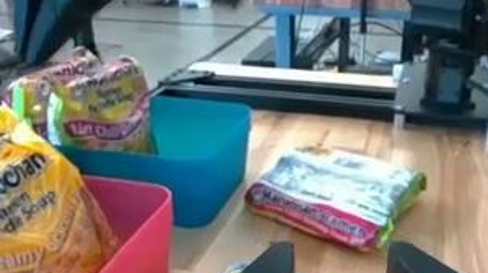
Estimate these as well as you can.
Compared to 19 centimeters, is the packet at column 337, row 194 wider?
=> no
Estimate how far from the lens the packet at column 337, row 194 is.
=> 42.6 centimeters from the camera.
